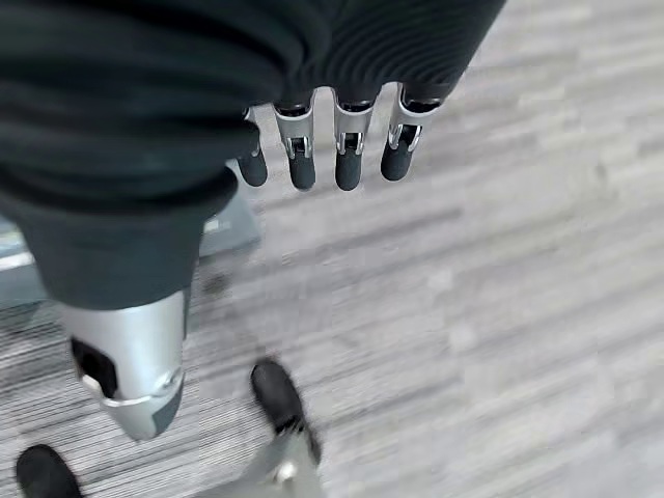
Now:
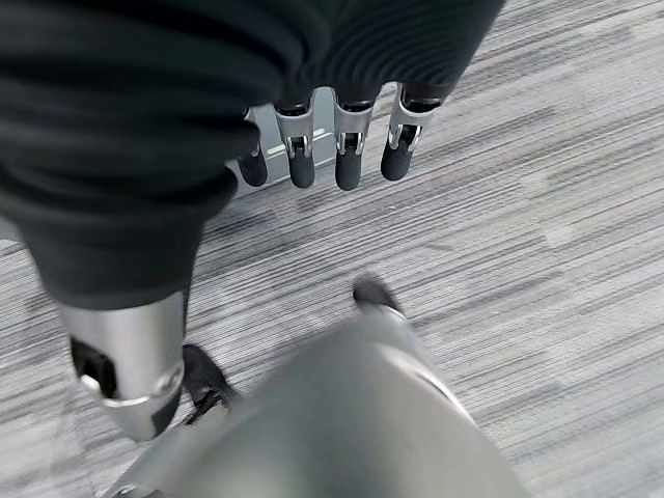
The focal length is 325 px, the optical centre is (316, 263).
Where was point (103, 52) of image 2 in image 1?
on the gripper
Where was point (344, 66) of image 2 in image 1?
on the gripper
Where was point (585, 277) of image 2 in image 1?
[488, 382]
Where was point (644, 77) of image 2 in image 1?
[552, 183]
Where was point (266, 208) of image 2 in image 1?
hidden
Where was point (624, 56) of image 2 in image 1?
[532, 162]
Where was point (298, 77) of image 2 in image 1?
on the gripper
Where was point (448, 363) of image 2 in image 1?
[345, 475]
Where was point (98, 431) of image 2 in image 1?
out of view
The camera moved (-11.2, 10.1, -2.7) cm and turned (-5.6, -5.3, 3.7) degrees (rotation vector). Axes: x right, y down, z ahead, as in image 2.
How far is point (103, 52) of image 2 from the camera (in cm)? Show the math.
Match in image 1: it moves with the camera, so can't triangulate
Depth by eye: about 4.0 cm
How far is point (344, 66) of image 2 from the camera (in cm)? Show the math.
Match in image 1: it moves with the camera, so can't triangulate
Depth by eye: about 7.6 cm
